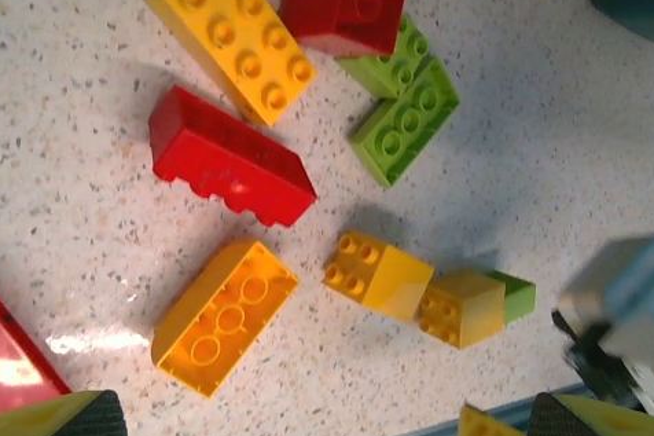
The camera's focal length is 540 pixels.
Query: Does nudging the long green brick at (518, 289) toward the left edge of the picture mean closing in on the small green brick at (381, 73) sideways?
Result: yes
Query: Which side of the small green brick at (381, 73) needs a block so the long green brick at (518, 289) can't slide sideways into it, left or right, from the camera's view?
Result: right
